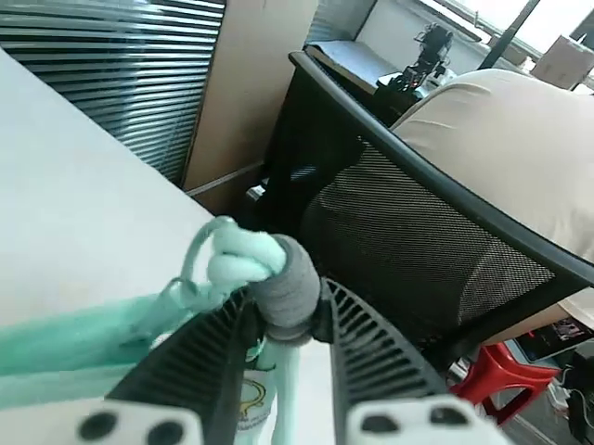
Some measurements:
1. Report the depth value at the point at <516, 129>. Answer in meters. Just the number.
0.679
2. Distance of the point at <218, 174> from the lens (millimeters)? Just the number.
1300
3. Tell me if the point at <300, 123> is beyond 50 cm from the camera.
yes
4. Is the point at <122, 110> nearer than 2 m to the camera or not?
yes
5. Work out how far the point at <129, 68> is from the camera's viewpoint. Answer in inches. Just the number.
35.6
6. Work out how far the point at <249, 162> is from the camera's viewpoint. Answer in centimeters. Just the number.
142.4
